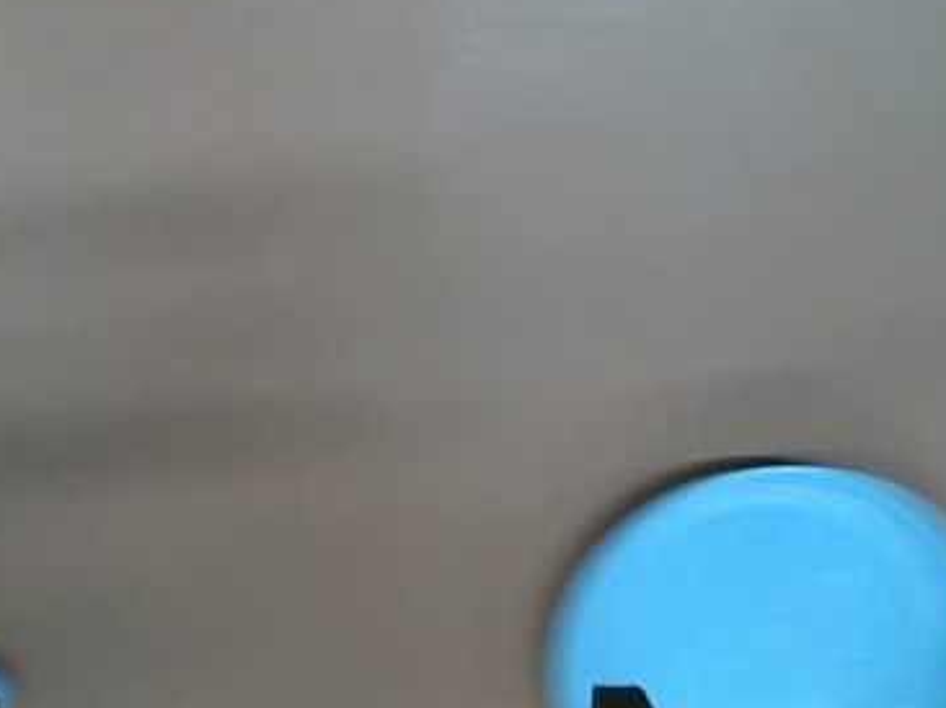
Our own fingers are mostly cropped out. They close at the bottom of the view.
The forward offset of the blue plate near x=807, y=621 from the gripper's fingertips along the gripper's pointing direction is 299 millimeters.
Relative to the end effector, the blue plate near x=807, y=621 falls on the right.
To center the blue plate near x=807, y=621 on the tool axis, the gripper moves 226 millimeters to the right and 109 millimeters down.
